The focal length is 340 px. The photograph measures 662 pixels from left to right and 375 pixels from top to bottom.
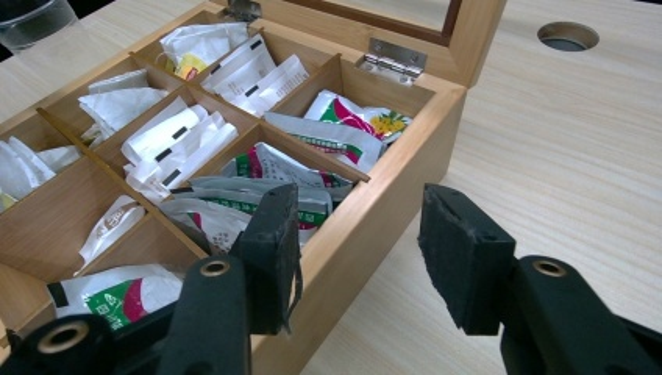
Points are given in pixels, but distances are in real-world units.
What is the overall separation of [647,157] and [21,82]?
1.960ft

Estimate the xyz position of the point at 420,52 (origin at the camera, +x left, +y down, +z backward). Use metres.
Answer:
(-0.051, -0.076, -0.190)

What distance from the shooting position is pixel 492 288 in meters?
0.071

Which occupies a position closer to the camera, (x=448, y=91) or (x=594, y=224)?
(x=448, y=91)

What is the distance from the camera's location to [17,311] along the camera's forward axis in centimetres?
15.0

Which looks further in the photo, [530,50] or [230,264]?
[530,50]

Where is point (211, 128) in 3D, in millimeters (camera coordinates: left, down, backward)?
(72, -35, -205)

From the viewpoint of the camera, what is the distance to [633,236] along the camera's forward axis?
0.650 ft

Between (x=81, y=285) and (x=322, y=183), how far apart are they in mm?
109

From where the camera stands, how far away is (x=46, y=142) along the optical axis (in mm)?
226

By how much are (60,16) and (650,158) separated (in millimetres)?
465

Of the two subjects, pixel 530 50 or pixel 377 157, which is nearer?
pixel 377 157

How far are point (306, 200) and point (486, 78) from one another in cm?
23.0

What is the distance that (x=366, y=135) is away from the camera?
0.544ft

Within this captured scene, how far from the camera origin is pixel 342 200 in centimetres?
15.1

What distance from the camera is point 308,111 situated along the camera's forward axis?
0.205 metres

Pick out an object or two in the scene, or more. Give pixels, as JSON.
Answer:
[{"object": "clear cup", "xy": [30, 19]}]

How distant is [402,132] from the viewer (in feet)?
0.584
